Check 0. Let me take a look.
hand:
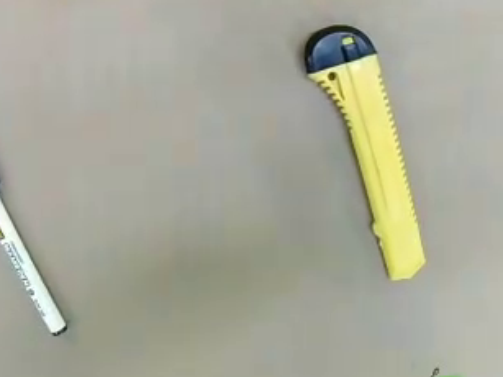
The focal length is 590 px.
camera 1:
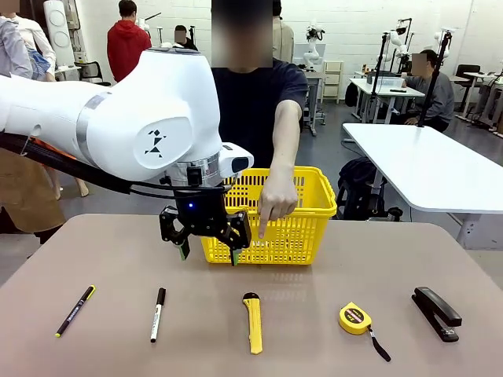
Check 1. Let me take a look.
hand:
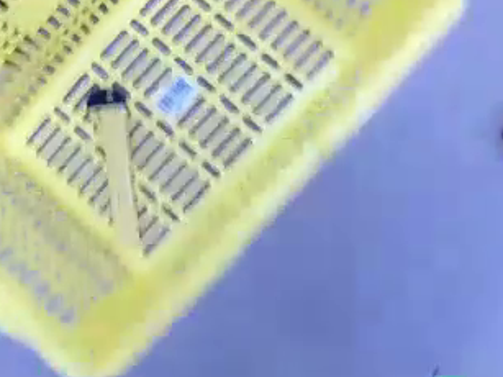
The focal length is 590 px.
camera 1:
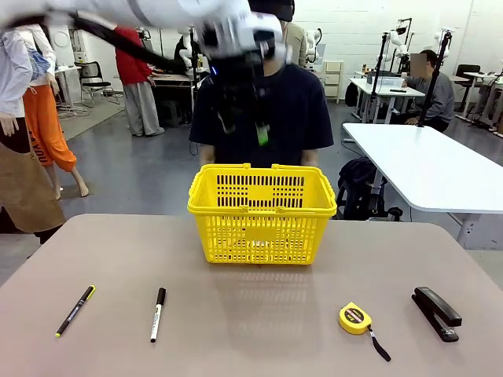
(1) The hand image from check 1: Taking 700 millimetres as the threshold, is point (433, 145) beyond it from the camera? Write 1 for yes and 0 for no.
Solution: 0
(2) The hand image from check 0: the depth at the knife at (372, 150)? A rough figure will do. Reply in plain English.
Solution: In camera coordinates, the knife at (372, 150) has a depth of 316 millimetres.
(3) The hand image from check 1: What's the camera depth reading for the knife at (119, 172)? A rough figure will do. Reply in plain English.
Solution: The camera sees the knife at (119, 172) at a depth of 519 millimetres.
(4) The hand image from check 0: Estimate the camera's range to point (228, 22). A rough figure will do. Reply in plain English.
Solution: Point (228, 22) has a depth from the camera of 310 millimetres.
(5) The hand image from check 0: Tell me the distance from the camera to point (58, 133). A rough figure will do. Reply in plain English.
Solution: The range from the camera to point (58, 133) is 315 millimetres.
